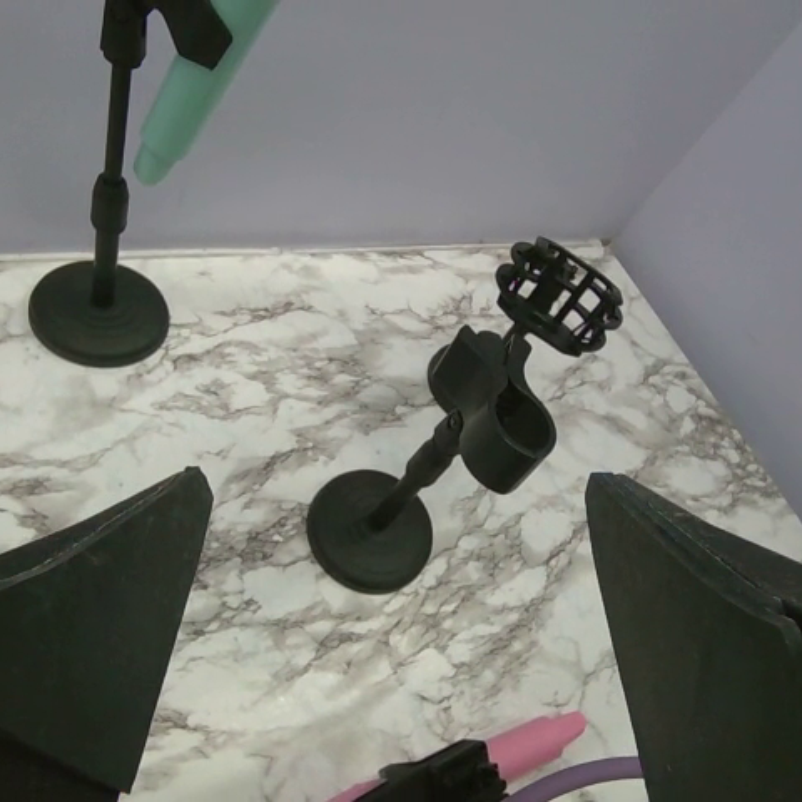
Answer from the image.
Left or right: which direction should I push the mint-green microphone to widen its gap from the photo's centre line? left
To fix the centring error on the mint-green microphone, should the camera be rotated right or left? left
